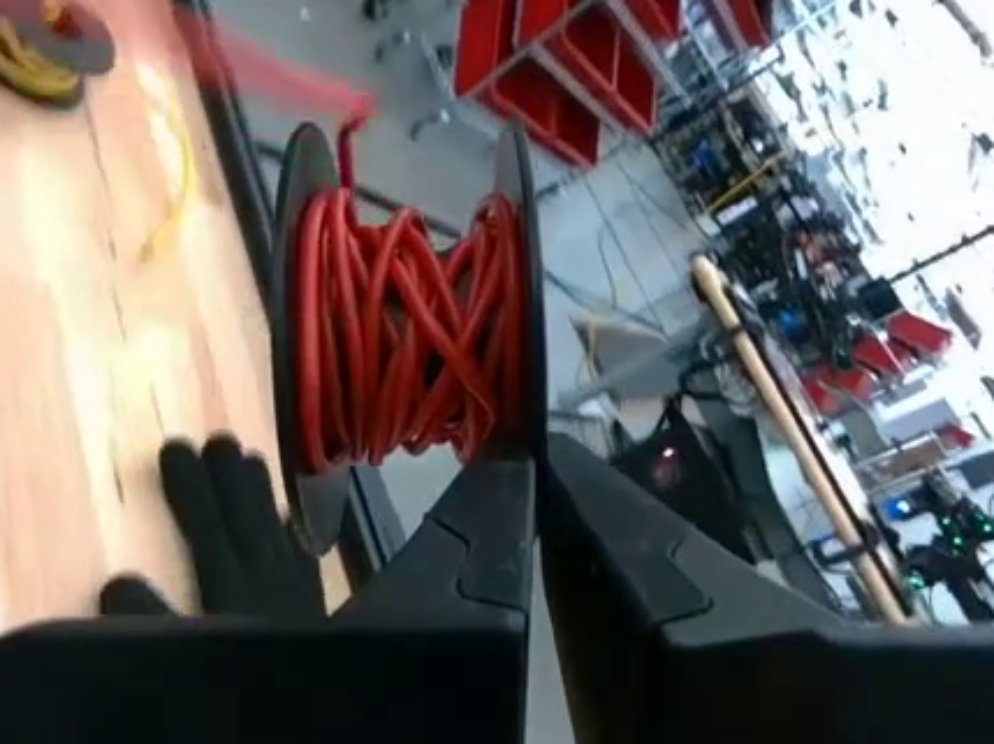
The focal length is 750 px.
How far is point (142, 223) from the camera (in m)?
0.43
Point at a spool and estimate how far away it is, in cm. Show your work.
Pixel: (31, 15)
Opposite edges: (1, 83), (72, 0)
Apparent size = sqrt((72 - 1)^2 + (83 - 0)^2) = 109 px
Real size ≈ 6.0 cm
Distance from the camera = focal length * real size / apparent size = 750 * 6.0 / 109 = 41.3 cm
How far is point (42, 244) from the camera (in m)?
0.36
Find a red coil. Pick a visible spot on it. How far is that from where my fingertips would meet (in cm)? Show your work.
Where the fingertips would meet: at (537, 458), depth ≈ 10.9 cm
Red coil: at (411, 362), depth ≈ 11.0 cm
Forward = object depth - fingertip depth = 11.0 - 10.9 = 0.1 cm
Right of the fingertips ≈ -1.8 cm
Down from the fingertips ≈ -1.4 cm
Distance = sqrt(forward^2 + right^2 + down^2) = sqrt(0.1^2 + (-1.8)^2 + (-1.4)^2) = 2.3 cm
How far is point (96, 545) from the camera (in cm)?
31.1
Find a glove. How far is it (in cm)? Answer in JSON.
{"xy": [258, 573], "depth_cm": 34.8}
